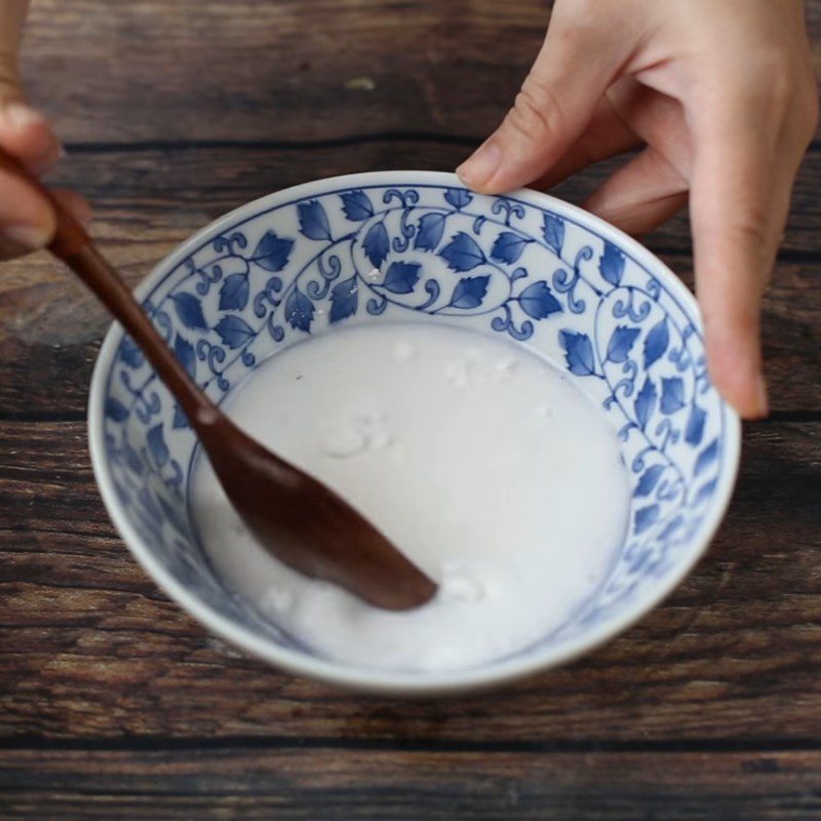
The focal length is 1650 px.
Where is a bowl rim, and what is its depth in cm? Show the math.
Pixel: (365, 673)
Endpoints: (88, 422), (714, 524)
Apparent size = √((714 − 88)² + (524 − 422)²) = 634 px
Actual size ≈ 15.9 cm
Distance from the camera = focal length × actual size / apparent size = 1650 × 15.9 / 634 = 41.4 cm
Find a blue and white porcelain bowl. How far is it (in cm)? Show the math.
Pixel: (428, 284)
Endpoints: (100, 361), (715, 392)
Apparent size = √((715 − 100)² + (392 − 361)²) = 616 px
Actual size ≈ 18.5 cm
Distance from the camera = focal length × actual size / apparent size = 1650 × 18.5 / 616 = 49.6 cm
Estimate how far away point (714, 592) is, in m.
0.47
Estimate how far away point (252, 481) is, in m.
0.45
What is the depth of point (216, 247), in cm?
49.3
